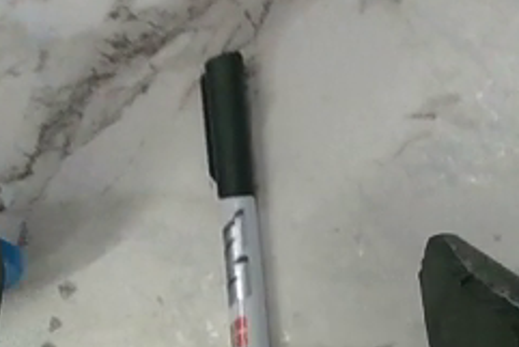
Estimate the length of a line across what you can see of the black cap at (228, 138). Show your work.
Physical size: about 4.1 cm
Endpoints: (220, 55), (234, 195)
Size in pixels = sqrt((234 - 220)^2 + (195 - 55)^2) = 141 px
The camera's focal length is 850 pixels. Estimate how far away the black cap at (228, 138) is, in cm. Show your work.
Depth = focal length * physical size / size in pixels = 850 * 4.1 / 141 = 24.7 cm
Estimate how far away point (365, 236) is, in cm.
23.5
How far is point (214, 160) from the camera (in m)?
0.24
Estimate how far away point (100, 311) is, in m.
0.26
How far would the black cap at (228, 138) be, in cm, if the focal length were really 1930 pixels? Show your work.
Depth = focal length * physical size / size in pixels = 1930 * 4.1 / 141 = 56.1 cm
